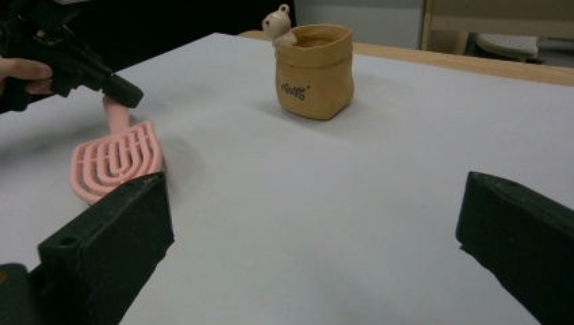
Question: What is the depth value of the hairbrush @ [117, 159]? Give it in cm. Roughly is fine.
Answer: 26 centimeters

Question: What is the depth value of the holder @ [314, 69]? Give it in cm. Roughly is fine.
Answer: 27 centimeters

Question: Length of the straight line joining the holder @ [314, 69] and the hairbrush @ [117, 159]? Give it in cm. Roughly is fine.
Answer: 20 centimeters

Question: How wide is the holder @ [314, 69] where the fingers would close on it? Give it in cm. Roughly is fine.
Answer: 7 centimeters

